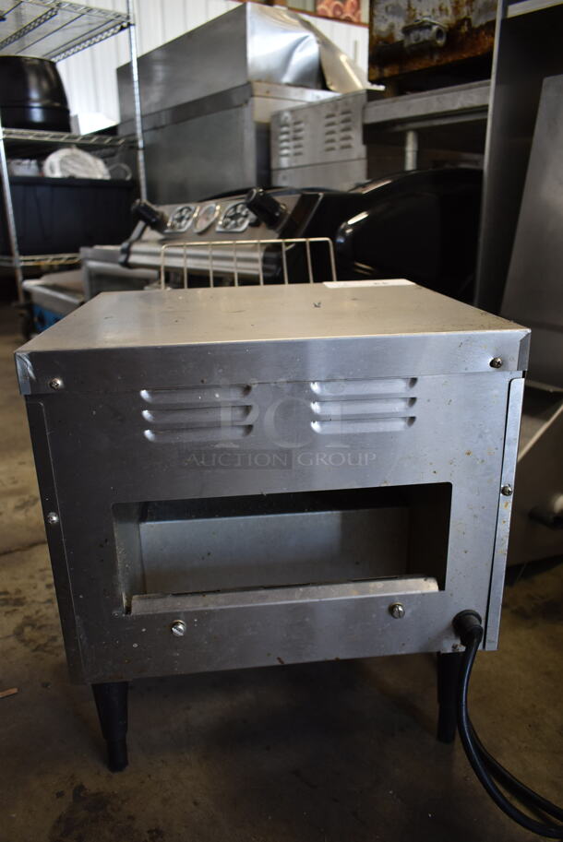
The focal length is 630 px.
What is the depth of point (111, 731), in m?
0.555
